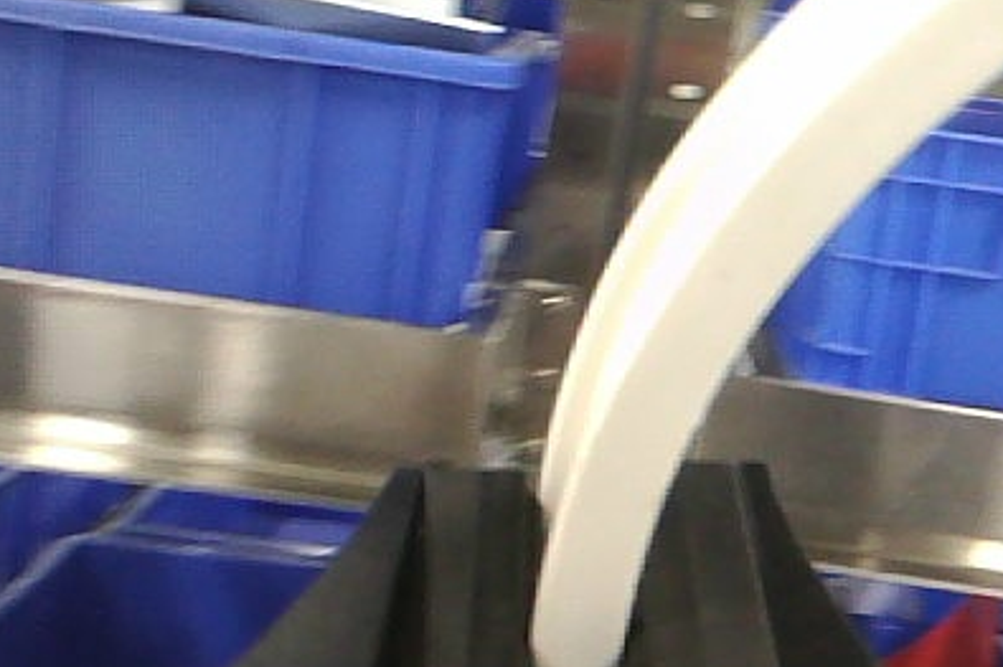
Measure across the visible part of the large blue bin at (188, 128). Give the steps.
Real size ≈ 14.9 cm
Endpoints: (173, 288), (200, 18)
Size in pixels = √((200 - 173)² + (288 - 18)²) = 271 px
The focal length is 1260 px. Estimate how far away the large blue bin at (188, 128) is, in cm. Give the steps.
Distance from the camera = focal length · real size / size in pixels = 1260 · 14.9 / 271 = 69.3 cm
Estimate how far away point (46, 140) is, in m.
0.685
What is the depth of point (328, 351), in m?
0.670
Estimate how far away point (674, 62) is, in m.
0.719
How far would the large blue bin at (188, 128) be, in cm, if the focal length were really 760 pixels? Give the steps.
Distance from the camera = focal length · real size / size in pixels = 760 · 14.9 / 271 = 41.8 cm
